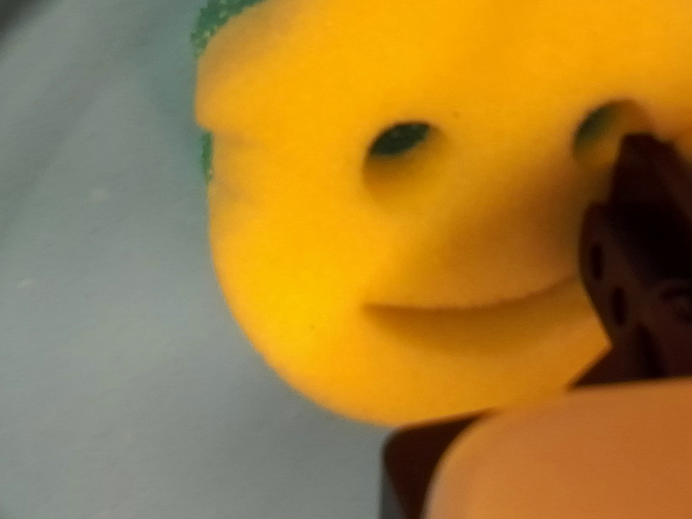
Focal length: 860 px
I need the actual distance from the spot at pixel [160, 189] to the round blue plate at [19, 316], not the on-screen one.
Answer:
Roughly 4.2 cm in a straight line.
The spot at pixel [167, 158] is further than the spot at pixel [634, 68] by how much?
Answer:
I'd say 3.0 cm.
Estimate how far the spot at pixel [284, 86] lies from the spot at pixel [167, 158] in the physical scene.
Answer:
5.2 cm
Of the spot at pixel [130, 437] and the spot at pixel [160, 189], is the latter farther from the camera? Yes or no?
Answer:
no
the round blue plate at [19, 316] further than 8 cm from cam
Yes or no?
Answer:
yes
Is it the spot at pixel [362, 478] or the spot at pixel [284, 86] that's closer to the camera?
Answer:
Should be the spot at pixel [284, 86].
